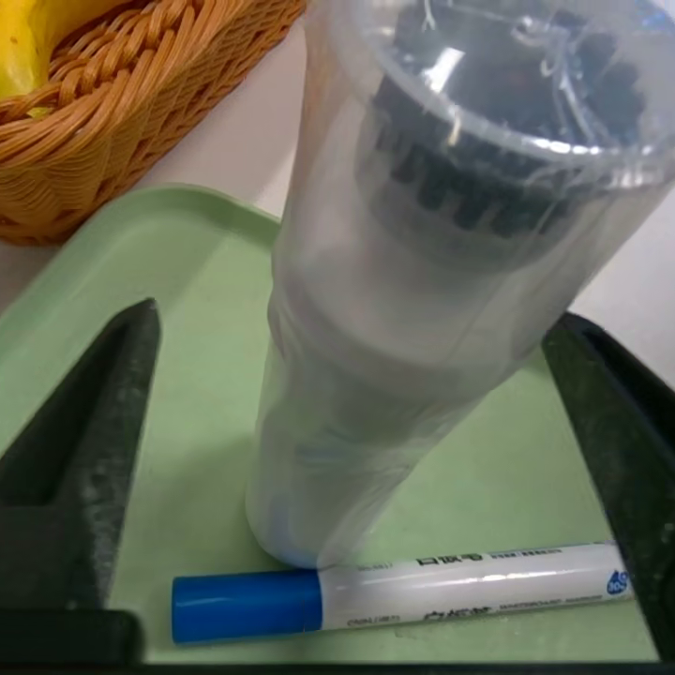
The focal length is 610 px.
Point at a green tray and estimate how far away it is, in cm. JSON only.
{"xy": [173, 247], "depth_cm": 22.8}
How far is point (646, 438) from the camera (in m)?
0.09
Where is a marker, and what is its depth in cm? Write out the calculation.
Pixel: (473, 584)
Edges: (398, 562), (403, 623)
Size in the image = sqrt((403 - 398)^2 + (623 - 562)^2) = 61 px
Real size ≈ 1.5 cm
Depth = focal length * real size / size in the image = 610 * 1.5 / 61 = 15.0 cm
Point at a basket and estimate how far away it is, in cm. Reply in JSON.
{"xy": [123, 101], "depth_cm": 14.6}
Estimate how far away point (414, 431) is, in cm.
9.6
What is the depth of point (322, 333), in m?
0.08
